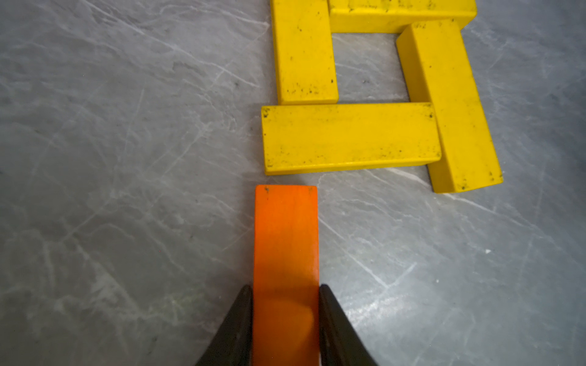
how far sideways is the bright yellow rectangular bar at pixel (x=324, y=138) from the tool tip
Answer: Right 0.018 metres
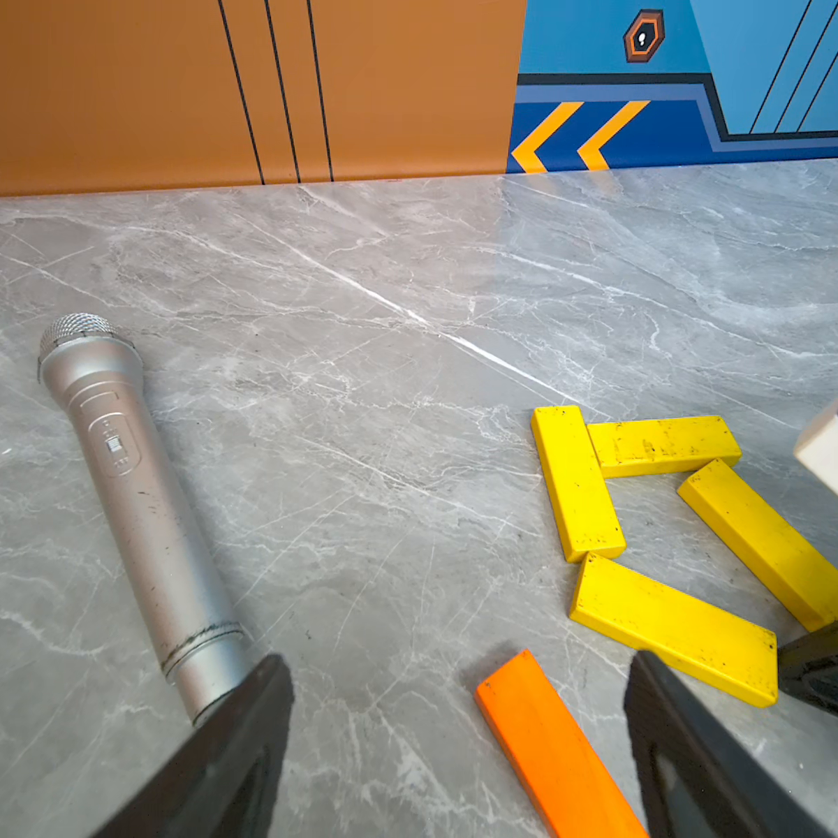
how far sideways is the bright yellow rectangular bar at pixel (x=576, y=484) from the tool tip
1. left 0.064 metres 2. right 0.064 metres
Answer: 2. right 0.064 metres
